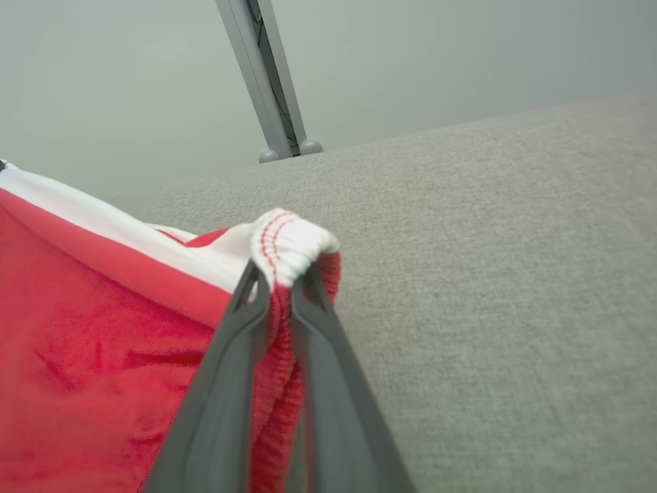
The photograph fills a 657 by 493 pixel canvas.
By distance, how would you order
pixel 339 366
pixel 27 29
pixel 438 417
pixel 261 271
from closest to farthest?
pixel 339 366
pixel 261 271
pixel 438 417
pixel 27 29

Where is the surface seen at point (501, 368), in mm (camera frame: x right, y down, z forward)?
(58, 41, 120)

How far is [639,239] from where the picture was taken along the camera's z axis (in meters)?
0.150

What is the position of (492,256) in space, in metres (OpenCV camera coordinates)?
(0.071, 0.004, 0.156)

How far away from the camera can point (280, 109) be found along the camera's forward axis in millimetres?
550

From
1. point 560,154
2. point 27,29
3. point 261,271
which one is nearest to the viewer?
point 261,271

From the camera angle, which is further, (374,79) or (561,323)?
(374,79)

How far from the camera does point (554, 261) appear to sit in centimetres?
14.9

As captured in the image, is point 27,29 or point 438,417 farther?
point 27,29

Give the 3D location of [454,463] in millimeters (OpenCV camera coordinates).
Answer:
(37, 63, 102)

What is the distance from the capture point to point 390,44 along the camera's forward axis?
479 millimetres

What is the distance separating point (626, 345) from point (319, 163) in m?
0.217

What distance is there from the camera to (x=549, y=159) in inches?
8.12

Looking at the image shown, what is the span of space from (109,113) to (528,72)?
65.8cm

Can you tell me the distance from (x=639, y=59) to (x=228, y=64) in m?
0.568

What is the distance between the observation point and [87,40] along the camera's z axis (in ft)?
1.504

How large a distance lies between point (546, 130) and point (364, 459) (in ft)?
0.836

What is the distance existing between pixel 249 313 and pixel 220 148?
563 mm

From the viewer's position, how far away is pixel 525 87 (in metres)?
0.509

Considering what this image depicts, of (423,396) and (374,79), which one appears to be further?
(374,79)

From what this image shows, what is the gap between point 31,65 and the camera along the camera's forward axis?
47.5cm

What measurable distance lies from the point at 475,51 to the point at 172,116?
0.470 meters

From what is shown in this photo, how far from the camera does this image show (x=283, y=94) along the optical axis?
53.5cm
